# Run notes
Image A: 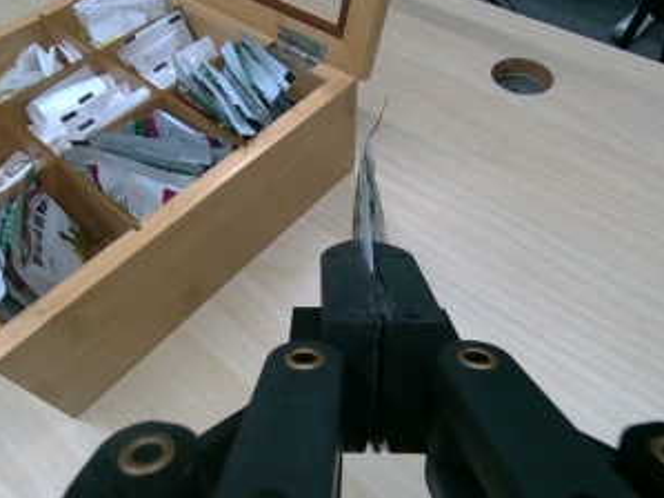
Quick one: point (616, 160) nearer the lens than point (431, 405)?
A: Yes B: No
B
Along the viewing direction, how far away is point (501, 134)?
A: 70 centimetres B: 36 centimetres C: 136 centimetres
B
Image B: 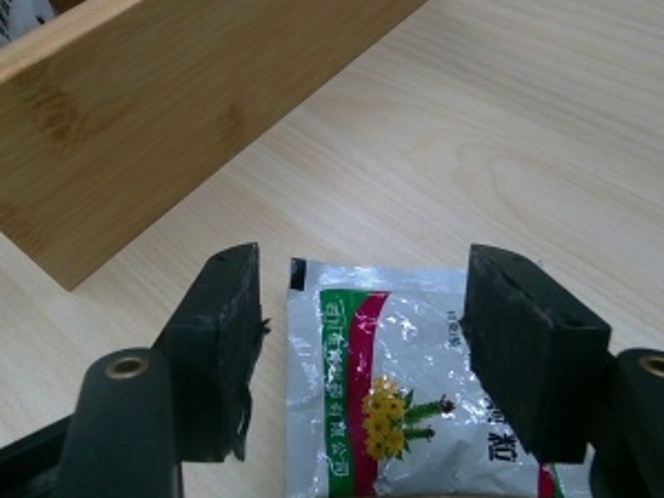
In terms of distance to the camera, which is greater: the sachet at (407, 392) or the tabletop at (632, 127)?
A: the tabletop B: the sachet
A
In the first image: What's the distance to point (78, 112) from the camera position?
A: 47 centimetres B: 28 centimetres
B
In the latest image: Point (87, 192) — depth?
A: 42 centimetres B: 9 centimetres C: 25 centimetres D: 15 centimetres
D
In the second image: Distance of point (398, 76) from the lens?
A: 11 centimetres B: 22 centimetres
B
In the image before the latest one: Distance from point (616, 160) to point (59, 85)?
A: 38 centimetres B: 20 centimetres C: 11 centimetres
A
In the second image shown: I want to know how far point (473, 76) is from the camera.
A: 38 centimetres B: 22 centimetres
B
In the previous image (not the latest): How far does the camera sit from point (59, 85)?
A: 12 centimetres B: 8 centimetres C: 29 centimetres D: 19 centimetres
C
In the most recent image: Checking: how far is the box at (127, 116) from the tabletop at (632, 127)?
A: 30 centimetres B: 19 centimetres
B
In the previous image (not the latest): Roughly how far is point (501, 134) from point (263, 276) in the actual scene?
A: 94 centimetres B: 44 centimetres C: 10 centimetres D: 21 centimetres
D
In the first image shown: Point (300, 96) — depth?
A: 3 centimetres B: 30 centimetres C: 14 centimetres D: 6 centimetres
B
